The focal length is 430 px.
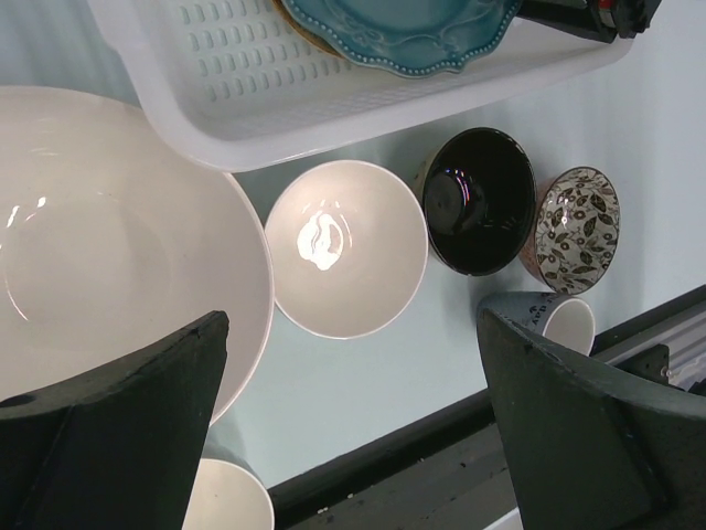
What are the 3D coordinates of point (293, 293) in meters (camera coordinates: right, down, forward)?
(-0.048, 0.019, 0.331)

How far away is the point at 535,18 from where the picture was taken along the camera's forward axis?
0.313 metres

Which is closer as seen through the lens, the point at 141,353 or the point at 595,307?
the point at 141,353

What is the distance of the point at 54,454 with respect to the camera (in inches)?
2.52

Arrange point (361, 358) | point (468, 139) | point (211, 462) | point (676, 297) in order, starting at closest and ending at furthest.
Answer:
1. point (211, 462)
2. point (468, 139)
3. point (361, 358)
4. point (676, 297)

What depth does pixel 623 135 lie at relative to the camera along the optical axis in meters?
0.482

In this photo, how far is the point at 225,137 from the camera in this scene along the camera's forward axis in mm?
199

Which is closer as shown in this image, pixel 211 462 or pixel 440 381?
pixel 211 462

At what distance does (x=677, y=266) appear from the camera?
575 mm

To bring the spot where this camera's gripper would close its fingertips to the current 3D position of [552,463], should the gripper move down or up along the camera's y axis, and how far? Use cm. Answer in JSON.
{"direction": "down", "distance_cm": 2.5}

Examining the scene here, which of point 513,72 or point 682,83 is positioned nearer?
point 513,72

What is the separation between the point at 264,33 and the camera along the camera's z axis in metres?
0.290

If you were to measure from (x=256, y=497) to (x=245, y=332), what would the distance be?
123mm

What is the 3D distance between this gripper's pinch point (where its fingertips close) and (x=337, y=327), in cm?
14.4

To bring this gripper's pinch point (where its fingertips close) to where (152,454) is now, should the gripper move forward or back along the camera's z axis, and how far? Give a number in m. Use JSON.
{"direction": "back", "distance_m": 0.055}

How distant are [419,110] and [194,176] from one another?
133mm

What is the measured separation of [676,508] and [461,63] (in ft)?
1.048

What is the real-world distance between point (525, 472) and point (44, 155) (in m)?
0.290

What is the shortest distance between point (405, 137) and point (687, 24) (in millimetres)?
421

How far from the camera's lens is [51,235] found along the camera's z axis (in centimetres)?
25.6

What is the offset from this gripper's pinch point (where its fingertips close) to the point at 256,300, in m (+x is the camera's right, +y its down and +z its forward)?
(-0.054, 0.000, 0.092)

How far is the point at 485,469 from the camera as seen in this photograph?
18.00 inches

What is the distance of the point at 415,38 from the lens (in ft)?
1.009

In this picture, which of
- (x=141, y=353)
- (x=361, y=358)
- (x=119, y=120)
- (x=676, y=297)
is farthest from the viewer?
(x=676, y=297)

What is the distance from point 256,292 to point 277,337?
9.9 centimetres

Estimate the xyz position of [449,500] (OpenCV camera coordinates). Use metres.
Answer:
(0.095, 0.238, 0.439)

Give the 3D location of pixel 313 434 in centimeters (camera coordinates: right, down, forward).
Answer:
(-3.6, 13.9, 35.9)
